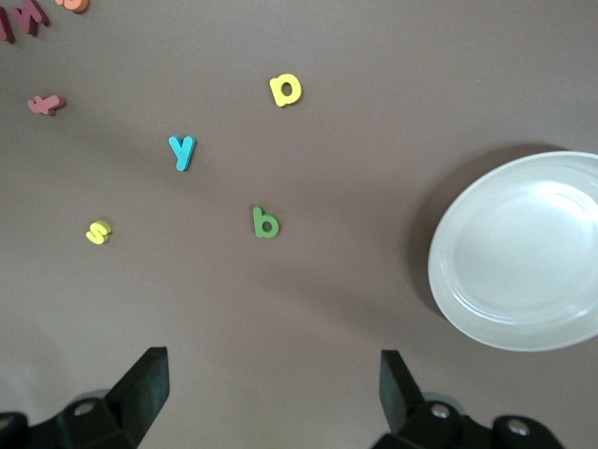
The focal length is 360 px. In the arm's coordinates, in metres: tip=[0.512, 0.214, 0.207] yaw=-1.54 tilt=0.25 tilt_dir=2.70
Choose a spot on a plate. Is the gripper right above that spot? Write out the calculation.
Plate: at (514, 259)
Where the gripper would land: (312, 216)
Offset right in the picture ≈ 0.198 m
Offset up in the picture ≈ -0.039 m
Picture right, in the arm's axes = (cos(yaw), sin(yaw)) = (cos(-1.54), sin(-1.54)) = (0.031, -1.000)
Picture up, in the arm's axes = (-sin(yaw), cos(yaw)) = (1.000, 0.031)
Move = offset right · picture right + offset up · picture up = 0.198 · (0.031, -1.000) + (-0.039) · (1.000, 0.031) = (-0.033, -0.199) m
Target = tip + move = (0.512, 0.214) + (-0.033, -0.199) = (0.479, 0.015) m
Distance to move = √((-0.033)² + (-0.199)²) = 0.202 m
Lined up (within 0.02 m)? 0.202 ≥ 0.02, so no
